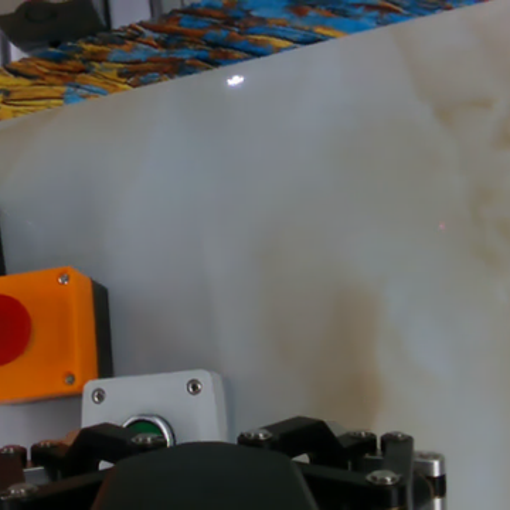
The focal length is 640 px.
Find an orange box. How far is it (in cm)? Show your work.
Position in the image: (29, 319)
Opposite edges: (22, 274), (32, 399)
Size in pixels = sqrt((32 - 22)**2 + (399 - 274)**2) = 125 px
Physical size ~ 7.3 cm
Distance from the camera = focal length * physical size / size in pixels = 640 * 7.3 / 125 = 37.4 cm
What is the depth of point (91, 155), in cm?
46.2
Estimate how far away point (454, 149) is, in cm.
41.6
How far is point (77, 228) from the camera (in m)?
0.45
